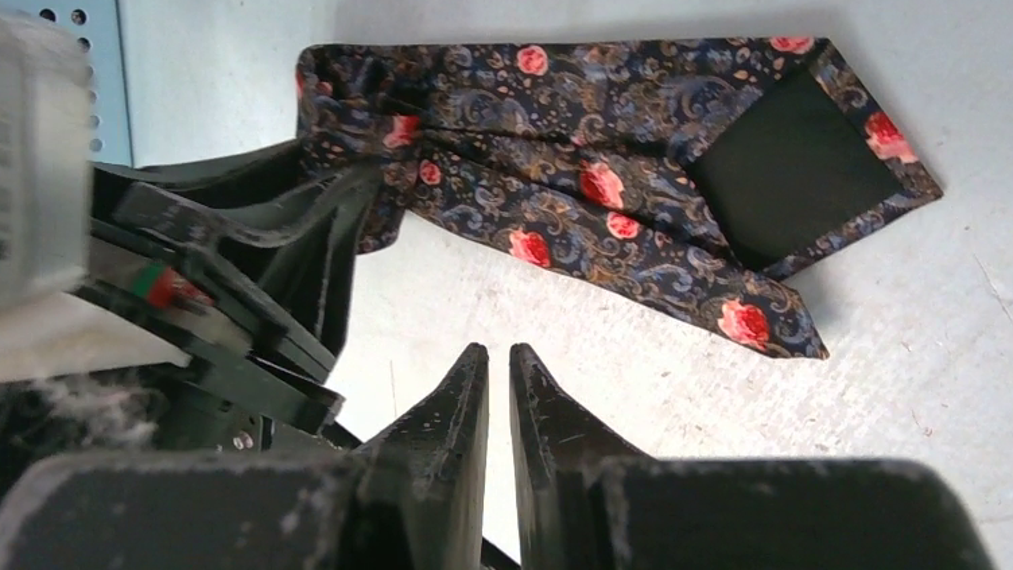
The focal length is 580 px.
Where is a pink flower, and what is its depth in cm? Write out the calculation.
Pixel: (888, 146)
Edge pixels: (869, 120), (902, 162)
Size in pixels = √((902 - 869)² + (162 - 120)²) = 53 px
Actual size ≈ 1.6 cm
Depth = focal length · actual size / size in pixels = 580 · 1.6 / 53 = 17.5 cm
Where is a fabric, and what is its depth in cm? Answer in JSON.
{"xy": [671, 166], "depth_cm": 19.6}
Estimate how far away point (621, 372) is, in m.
0.244
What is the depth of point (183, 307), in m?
0.122
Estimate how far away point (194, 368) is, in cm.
12.8
